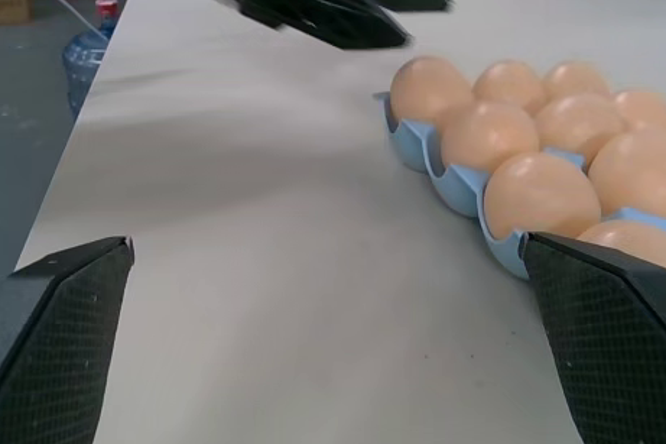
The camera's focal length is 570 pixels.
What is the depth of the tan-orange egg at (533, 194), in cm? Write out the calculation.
Physical span ≈ 4.1 cm
Edge pixels: (483, 197), (595, 192)
Apparent span = √((595 − 483)² + (197 − 192)²) = 112 px
Distance from the camera = focal length × physical span / apparent span = 570 × 4.1 / 112 = 20.9 cm
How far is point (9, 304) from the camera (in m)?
0.07
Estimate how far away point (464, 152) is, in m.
0.25
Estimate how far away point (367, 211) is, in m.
0.27
